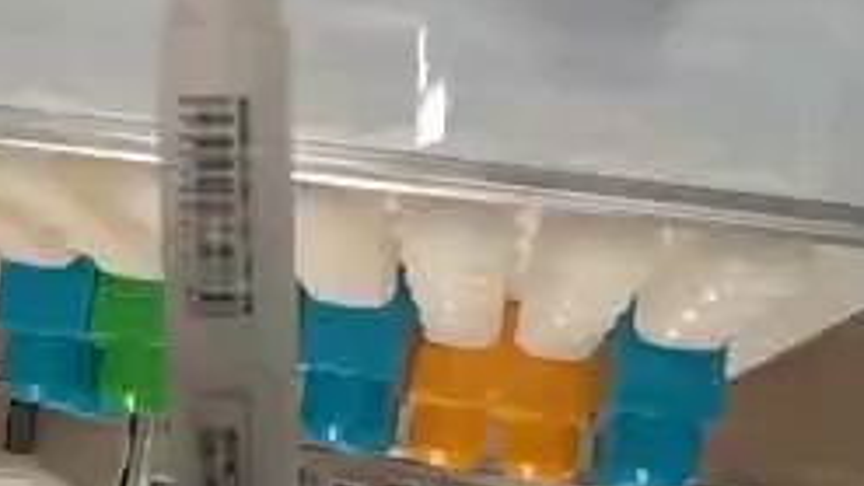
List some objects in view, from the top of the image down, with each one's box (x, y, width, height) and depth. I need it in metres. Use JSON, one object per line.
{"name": "blue plastic bin", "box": [301, 280, 115, 108], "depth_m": 0.402}
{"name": "orange plastic bin", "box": [406, 308, 196, 175], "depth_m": 0.456}
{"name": "blue plastic bin", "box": [609, 322, 119, 105], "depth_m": 0.388}
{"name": "blue plastic bin", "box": [3, 336, 116, 80], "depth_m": 0.422}
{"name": "blue plastic bin", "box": [301, 367, 94, 88], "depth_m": 0.408}

